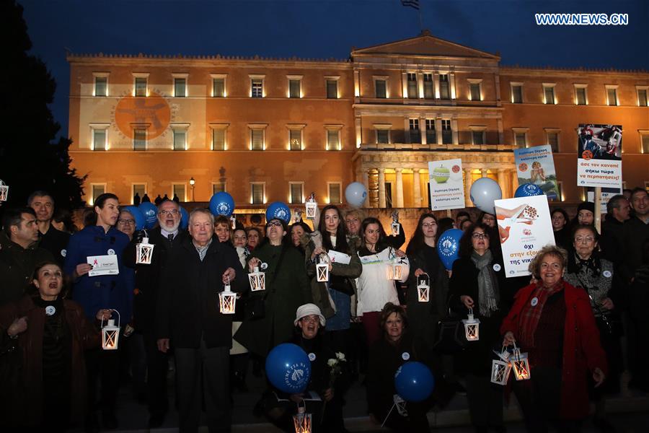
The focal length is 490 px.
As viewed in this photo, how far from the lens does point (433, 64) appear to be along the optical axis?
3472cm

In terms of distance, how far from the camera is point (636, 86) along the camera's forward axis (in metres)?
37.5

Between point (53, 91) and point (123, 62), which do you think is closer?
point (53, 91)

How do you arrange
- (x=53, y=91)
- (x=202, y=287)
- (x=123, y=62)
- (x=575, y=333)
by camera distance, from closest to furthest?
(x=575, y=333) < (x=202, y=287) < (x=53, y=91) < (x=123, y=62)

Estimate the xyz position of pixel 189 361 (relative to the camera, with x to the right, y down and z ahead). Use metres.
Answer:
(-1.19, 1.27, 4.34)

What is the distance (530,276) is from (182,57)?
3236cm

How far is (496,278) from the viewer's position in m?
4.82

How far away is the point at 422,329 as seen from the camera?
5.69 metres

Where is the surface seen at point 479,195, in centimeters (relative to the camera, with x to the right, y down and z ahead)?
(228, -31, 727)

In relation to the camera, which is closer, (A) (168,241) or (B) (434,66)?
(A) (168,241)

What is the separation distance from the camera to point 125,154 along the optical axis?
105 ft

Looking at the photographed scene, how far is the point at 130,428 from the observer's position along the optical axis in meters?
4.64

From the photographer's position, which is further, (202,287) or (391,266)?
(391,266)

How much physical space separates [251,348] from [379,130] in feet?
97.8

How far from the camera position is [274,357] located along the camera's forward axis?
398 cm

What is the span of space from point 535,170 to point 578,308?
22.8 ft

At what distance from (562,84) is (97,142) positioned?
33.1 meters

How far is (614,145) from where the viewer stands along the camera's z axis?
24.4 feet

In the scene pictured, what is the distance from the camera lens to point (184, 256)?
176 inches

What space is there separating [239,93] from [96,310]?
98.3 ft

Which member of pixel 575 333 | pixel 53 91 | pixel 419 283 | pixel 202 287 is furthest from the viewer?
pixel 53 91

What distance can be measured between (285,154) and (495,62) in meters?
16.6

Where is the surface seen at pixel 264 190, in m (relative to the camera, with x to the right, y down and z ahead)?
(-4.00, -1.70, 32.75)
